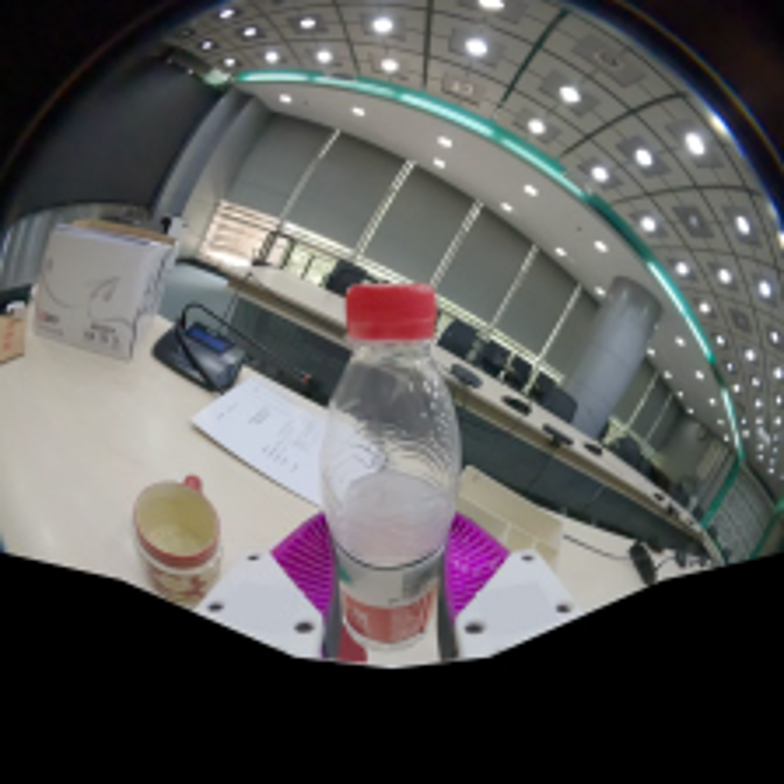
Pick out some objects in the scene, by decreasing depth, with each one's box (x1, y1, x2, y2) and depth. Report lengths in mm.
black office chair: [532, 371, 556, 402]; 5305 mm
black office chair: [504, 357, 532, 392]; 5255 mm
black office chair: [480, 343, 511, 378]; 5021 mm
black office chair: [438, 318, 480, 360]; 4606 mm
black office chair: [326, 262, 374, 298]; 4097 mm
black office chair: [609, 438, 644, 469]; 3048 mm
black office chair: [539, 385, 578, 424]; 3036 mm
white paper sheet: [192, 378, 326, 504]; 483 mm
red and beige mug: [133, 476, 220, 606]; 177 mm

